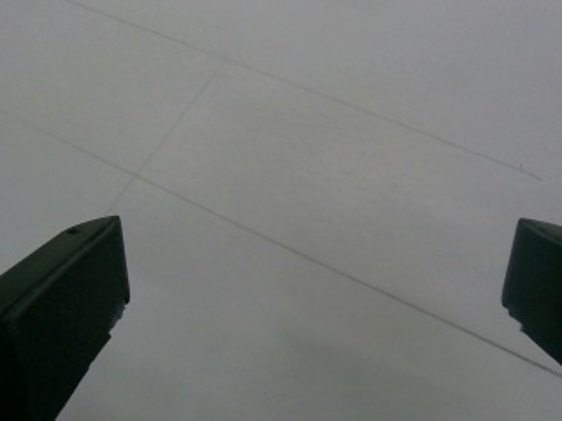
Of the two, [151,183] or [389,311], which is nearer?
[389,311]

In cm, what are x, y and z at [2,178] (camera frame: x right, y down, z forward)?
(-14.6, -1.7, 19.7)

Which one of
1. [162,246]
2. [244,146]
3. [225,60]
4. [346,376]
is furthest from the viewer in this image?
[225,60]

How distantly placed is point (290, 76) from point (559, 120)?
0.509ft

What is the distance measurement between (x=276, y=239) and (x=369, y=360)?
0.221 feet

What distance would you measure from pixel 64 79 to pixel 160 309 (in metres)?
0.155

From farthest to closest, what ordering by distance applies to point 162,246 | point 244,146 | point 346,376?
point 244,146, point 162,246, point 346,376

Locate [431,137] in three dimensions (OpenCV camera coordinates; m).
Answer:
(0.082, -0.040, 0.210)

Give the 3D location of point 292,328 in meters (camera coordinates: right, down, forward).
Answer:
(0.005, 0.052, 0.166)

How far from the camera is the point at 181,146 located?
206 millimetres

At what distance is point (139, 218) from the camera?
18.8 centimetres

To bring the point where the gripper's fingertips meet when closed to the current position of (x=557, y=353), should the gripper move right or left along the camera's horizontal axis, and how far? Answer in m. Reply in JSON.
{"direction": "right", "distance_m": 0.050}

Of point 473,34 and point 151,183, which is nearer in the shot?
point 151,183

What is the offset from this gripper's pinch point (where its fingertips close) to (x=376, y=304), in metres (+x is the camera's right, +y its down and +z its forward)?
(0.035, 0.034, 0.058)

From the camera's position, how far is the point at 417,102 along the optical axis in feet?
0.722

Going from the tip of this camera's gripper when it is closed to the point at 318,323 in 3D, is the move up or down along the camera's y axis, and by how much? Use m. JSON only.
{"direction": "down", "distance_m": 0.041}

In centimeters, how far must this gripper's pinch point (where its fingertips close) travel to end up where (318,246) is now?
7.1

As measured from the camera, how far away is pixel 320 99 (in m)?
0.220

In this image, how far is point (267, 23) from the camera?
24.7 centimetres

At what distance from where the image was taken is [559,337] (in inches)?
3.09

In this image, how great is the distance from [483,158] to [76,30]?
259mm

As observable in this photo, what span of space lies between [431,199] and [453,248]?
0.089 feet

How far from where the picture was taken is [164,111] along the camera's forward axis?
21.6 centimetres

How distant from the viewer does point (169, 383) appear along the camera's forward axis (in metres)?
0.156

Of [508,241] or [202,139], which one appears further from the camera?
[202,139]

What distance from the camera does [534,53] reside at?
0.238 metres
